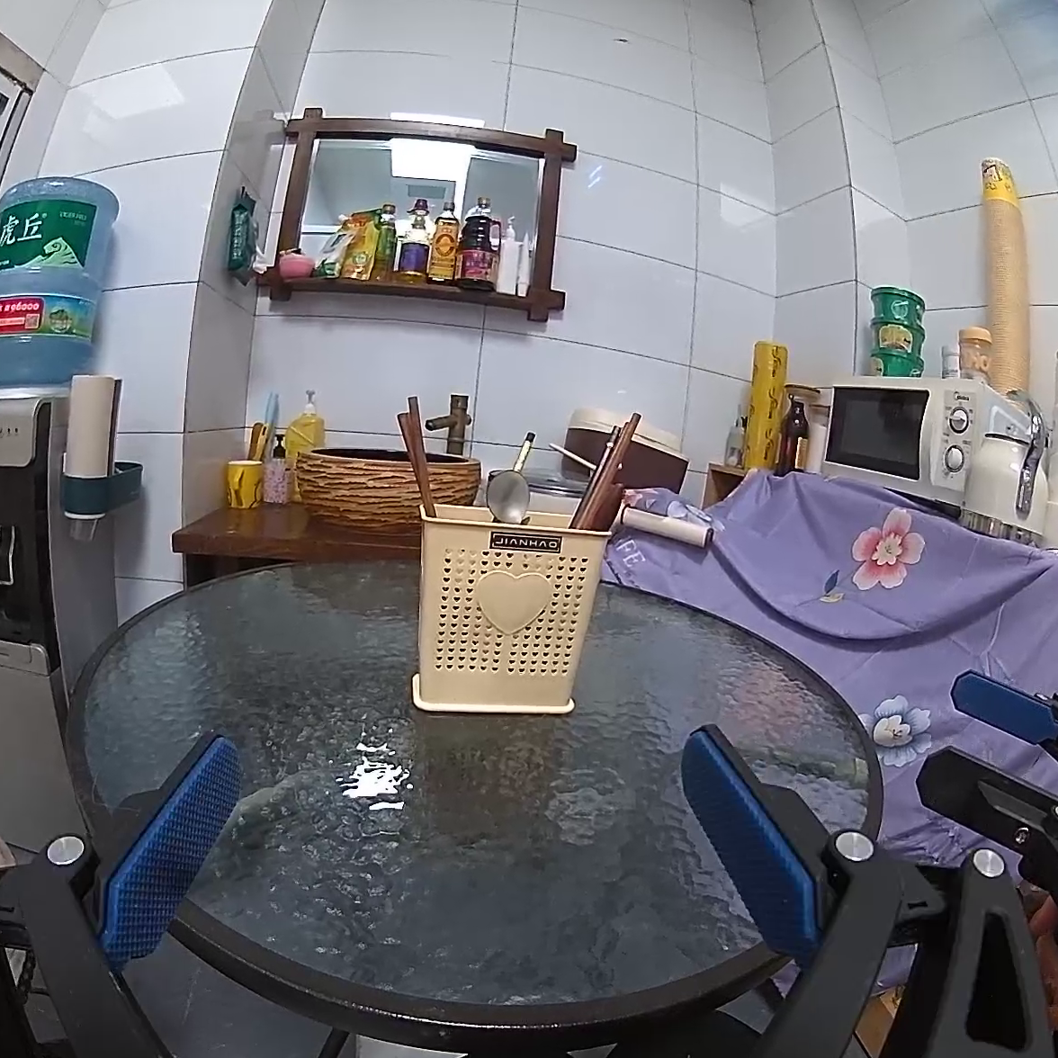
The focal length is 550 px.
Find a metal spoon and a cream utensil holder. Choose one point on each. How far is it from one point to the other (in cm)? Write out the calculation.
Metal spoon: at (508, 496), depth ≈ 42.1 cm
Cream utensil holder: at (505, 622), depth ≈ 42.0 cm
Difference across the image ≈ 9.7 cm
Depth difference = 42.1 - 42.0 = 0.1 cm
Total distance = √(difference across the image² + depth difference²) = √(9.7² + 0.1²) = 9.7 cm
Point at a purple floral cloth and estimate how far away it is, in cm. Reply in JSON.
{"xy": [914, 583], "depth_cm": 69.4}
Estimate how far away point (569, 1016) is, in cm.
17.5
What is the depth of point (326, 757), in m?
0.362
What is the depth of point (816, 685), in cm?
52.8
